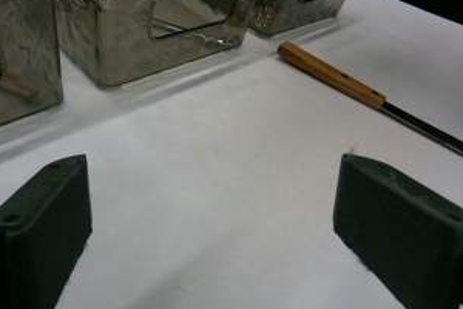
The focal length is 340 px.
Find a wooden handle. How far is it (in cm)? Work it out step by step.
Position in the image: (351, 87)
Endpoints: (280, 47), (381, 104)
Span in pixels = √((381 − 280)² + (104 − 47)²) = 116 px
Actual span ≈ 9.5 cm
Distance from the camera = focal length × actual span / span in pixels = 340 × 9.5 / 116 = 27.8 cm
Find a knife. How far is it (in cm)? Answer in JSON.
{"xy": [317, 68], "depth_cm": 28.2}
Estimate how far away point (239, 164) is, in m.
0.202
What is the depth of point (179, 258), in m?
0.153
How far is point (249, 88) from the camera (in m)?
0.263
